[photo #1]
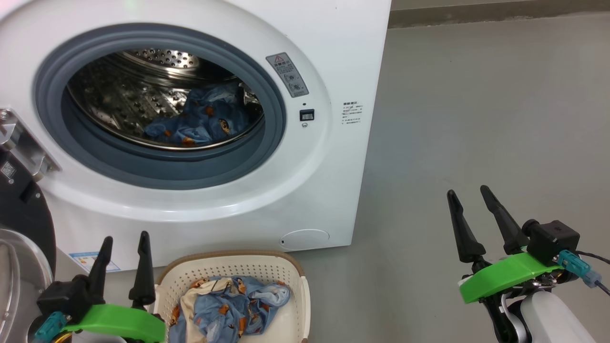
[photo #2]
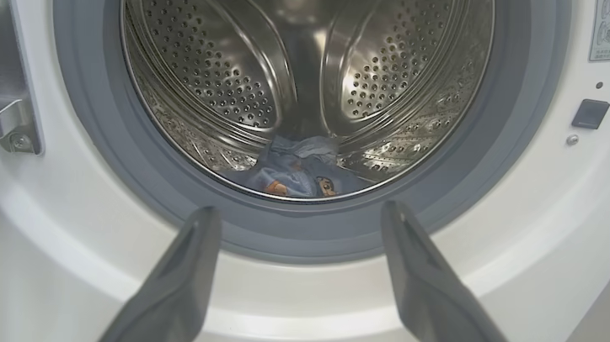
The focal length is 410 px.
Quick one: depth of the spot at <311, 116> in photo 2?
0.628m

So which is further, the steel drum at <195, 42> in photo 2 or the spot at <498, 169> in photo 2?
the steel drum at <195, 42> in photo 2

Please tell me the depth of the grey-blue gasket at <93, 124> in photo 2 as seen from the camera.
0.276m

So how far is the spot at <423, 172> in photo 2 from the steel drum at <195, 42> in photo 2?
0.403m

